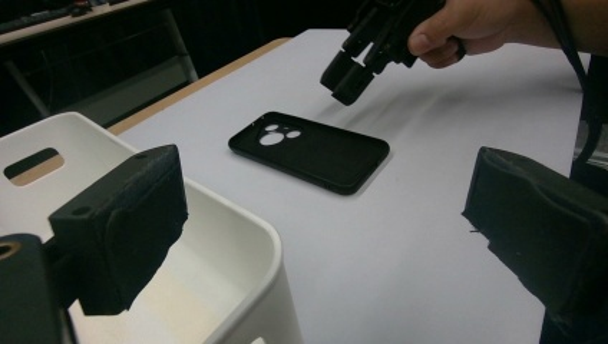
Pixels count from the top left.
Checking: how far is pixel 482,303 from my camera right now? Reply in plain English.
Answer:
The camera sees pixel 482,303 at a depth of 177 millimeters.
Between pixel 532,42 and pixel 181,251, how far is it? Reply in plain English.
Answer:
The distance of pixel 181,251 from pixel 532,42 is about 390 millimeters.
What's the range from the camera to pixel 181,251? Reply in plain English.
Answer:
The range from the camera to pixel 181,251 is 238 millimeters.
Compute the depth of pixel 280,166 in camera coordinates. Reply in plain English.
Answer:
From the lens, pixel 280,166 is about 307 millimeters away.
